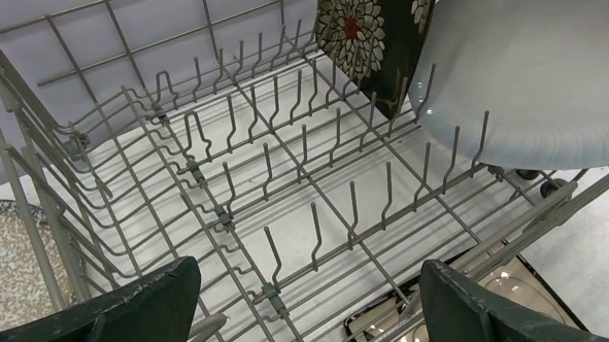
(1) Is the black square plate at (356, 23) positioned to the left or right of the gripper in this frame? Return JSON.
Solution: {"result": "right"}
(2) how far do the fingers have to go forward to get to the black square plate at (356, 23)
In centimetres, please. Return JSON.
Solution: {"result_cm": 42.2}
